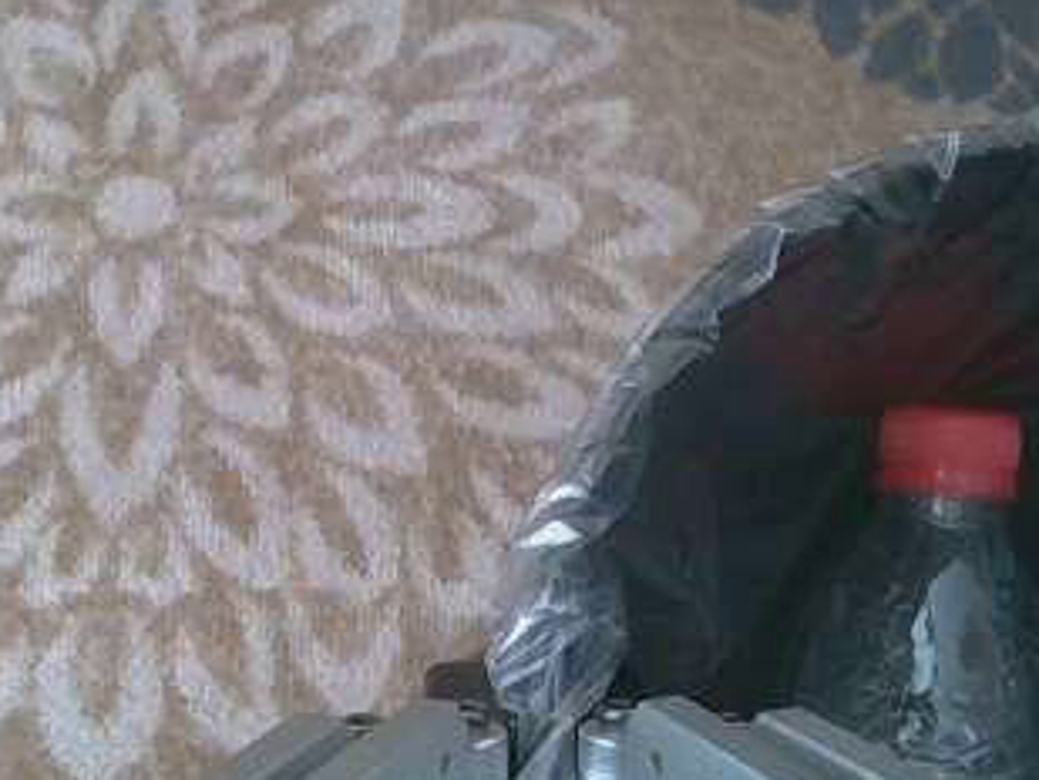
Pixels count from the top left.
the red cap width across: 1.6 centimetres
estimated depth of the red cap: 24.2 centimetres
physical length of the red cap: 2.6 centimetres
